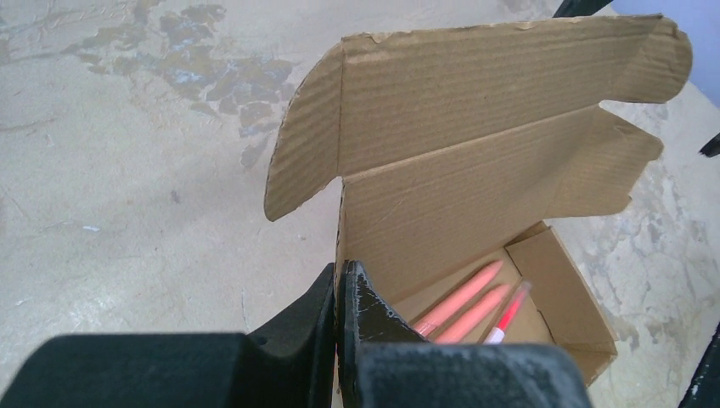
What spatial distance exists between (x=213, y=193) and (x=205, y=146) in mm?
40

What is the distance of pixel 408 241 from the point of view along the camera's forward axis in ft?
0.60

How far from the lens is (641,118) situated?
0.44m

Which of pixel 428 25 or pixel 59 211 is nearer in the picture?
pixel 59 211

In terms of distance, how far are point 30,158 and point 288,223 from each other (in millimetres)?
177

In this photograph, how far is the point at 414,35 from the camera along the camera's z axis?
113 mm

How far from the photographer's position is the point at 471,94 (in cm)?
14.0

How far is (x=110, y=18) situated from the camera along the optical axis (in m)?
0.30

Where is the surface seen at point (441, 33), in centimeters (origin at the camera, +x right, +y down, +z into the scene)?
(2.5, -5.5, 11.6)

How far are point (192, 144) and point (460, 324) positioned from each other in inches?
9.52

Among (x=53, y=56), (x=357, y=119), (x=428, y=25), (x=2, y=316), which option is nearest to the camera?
(x=357, y=119)

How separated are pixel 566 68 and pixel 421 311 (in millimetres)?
182

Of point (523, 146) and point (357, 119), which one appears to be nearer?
point (357, 119)

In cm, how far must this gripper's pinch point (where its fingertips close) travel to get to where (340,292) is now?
3.3

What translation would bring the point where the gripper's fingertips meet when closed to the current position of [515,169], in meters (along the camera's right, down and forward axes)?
(0.088, -0.044, 0.046)

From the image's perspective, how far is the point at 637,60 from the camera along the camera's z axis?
174 mm

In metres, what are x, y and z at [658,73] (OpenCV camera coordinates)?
(0.145, -0.065, 0.179)

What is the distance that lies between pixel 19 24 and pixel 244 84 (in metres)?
0.17

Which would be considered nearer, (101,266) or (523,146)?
(523,146)

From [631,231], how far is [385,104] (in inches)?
14.19

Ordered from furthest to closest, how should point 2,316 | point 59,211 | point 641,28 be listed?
point 59,211, point 2,316, point 641,28

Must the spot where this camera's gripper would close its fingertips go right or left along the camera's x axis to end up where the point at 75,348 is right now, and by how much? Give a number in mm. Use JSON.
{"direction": "left", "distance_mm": 20}

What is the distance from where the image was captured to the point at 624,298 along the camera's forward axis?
0.33 m

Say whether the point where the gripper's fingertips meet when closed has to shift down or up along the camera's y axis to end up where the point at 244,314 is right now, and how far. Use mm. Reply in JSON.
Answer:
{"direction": "down", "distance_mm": 48}

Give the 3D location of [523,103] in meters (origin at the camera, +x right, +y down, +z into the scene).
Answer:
(0.069, -0.045, 0.159)

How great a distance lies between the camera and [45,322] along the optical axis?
0.694 ft

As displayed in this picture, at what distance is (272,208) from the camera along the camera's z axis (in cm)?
11.6
